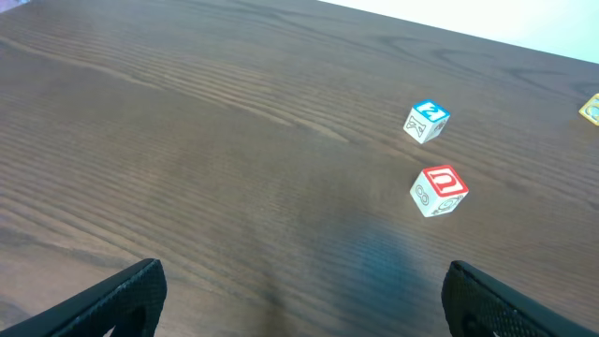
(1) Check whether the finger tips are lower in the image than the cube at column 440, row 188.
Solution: yes
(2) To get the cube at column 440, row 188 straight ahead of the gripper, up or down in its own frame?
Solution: down
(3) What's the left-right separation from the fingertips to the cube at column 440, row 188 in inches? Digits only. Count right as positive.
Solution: +4.4
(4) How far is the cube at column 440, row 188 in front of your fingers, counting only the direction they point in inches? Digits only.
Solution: 5.6
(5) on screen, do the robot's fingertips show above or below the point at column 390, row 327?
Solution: above
